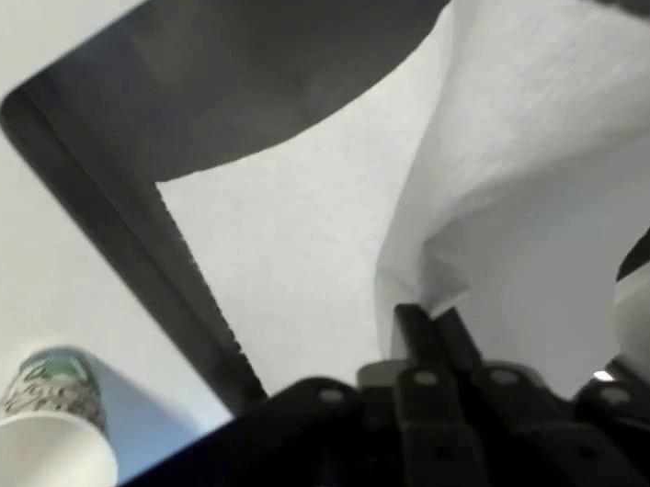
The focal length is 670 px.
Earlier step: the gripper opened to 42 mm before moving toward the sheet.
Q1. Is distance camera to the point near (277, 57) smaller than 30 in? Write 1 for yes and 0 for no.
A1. 1

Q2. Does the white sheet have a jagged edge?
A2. Yes, one of its edges is jagged.

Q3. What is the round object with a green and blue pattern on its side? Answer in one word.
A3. Cup

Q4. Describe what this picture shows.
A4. A black gripper is at a crumpled white sheet that lies over a dark, straight-edged tray, with a patterned cup standing nearby on a pale surface.

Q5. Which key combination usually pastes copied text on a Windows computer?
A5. Ctrl+V

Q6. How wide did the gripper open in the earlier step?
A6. 42 mm

